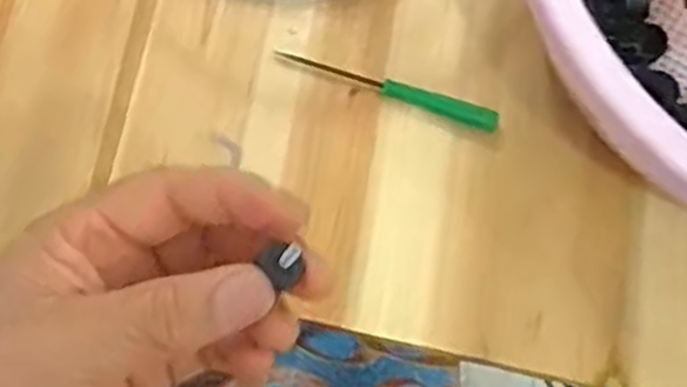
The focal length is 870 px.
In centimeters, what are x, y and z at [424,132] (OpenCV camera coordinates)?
(3.3, -2.7, 37.9)

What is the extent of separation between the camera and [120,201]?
0.26 m

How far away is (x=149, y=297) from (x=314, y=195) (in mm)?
134

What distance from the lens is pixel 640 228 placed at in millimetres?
378

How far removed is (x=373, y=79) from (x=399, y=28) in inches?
1.04

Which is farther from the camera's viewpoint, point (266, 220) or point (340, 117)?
point (340, 117)

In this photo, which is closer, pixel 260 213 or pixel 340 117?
pixel 260 213

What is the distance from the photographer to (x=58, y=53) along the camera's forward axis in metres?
0.38

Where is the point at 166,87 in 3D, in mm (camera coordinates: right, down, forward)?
(-78, -46, 375)

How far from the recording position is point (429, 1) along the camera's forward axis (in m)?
0.39

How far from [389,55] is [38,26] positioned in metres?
0.16

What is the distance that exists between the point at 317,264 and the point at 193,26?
166mm

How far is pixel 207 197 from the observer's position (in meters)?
0.26

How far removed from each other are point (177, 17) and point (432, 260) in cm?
15.4

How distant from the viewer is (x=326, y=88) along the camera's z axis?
38.1 cm

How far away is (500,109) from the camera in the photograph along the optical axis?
38.5 cm

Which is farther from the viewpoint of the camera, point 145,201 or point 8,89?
point 8,89

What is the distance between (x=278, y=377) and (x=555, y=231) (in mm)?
303

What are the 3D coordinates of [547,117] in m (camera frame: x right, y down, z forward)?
(0.086, -0.034, 0.385)

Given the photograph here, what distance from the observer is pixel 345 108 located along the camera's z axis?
380 millimetres

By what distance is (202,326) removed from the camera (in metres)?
0.25
